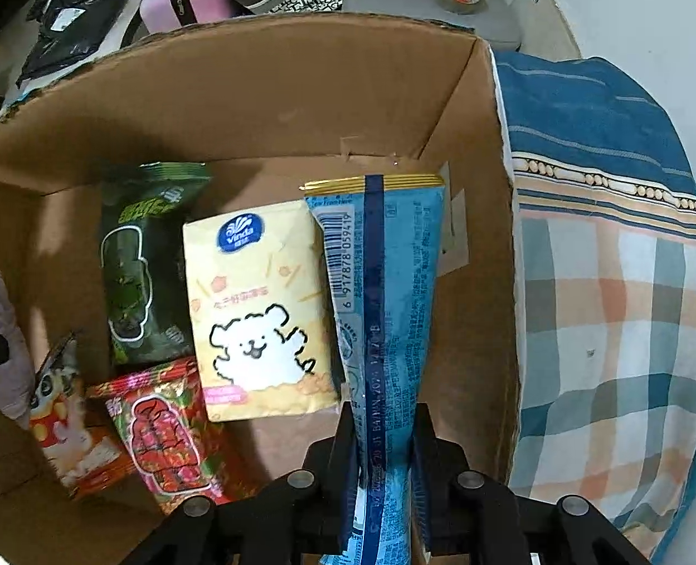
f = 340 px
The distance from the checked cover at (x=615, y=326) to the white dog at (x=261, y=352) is 0.221m.
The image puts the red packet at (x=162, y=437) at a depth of 0.147m.
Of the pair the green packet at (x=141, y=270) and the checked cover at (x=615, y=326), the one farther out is the checked cover.
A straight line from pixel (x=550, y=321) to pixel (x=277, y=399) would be 0.159m long.
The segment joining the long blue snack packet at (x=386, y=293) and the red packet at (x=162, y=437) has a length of 0.144m.
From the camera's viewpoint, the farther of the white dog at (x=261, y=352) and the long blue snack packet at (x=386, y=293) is the white dog.
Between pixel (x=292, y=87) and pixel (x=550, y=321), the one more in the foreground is pixel (x=292, y=87).
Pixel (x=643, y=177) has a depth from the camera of 0.181m.
